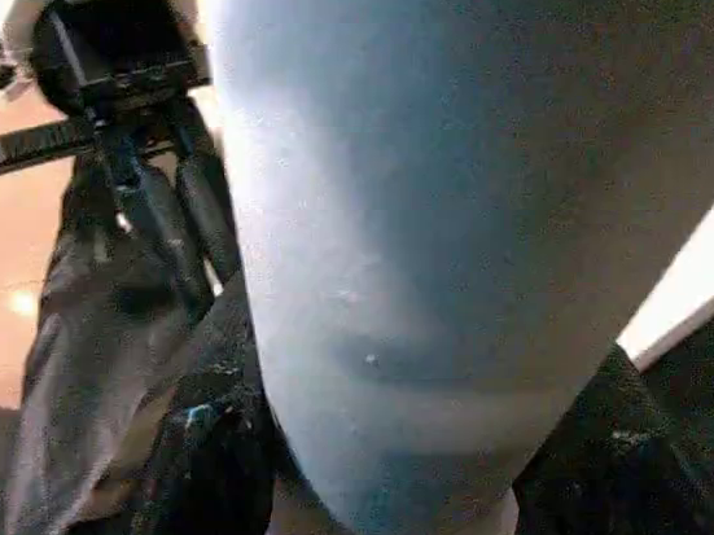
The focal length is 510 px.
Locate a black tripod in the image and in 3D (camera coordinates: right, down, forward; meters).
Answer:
[117,57], at (-0.095, -0.084, 0.198)

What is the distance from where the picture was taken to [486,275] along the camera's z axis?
5.1cm

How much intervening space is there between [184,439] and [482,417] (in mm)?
38

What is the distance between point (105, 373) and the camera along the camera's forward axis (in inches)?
5.99

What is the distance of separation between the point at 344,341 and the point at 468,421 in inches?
0.84

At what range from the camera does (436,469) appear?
75mm

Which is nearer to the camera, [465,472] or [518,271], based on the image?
[518,271]

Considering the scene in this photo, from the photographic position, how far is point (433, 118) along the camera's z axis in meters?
0.041

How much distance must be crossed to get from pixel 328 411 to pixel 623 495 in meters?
0.041

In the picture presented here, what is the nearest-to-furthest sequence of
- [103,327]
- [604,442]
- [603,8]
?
[603,8], [604,442], [103,327]

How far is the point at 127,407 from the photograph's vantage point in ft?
0.473

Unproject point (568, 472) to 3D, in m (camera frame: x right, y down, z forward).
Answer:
(0.031, 0.030, 0.076)

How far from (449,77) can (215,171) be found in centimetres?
18.1

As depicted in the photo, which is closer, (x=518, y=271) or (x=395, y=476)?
(x=518, y=271)

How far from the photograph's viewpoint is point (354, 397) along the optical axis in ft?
0.220

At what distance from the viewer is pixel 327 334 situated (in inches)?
2.40

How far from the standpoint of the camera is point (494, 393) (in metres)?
0.065

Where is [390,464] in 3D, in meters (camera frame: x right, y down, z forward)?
(0.005, 0.029, 0.075)
